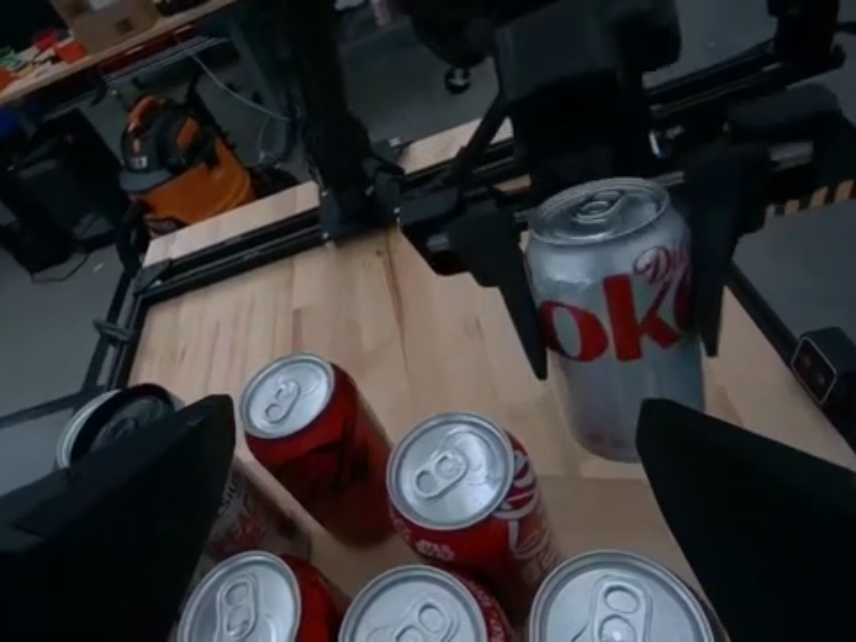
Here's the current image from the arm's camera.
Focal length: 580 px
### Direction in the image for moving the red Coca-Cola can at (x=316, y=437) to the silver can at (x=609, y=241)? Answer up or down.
up

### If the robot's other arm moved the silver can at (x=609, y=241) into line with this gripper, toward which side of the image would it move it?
left

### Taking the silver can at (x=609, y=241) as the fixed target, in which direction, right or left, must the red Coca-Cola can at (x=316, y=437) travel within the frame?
right

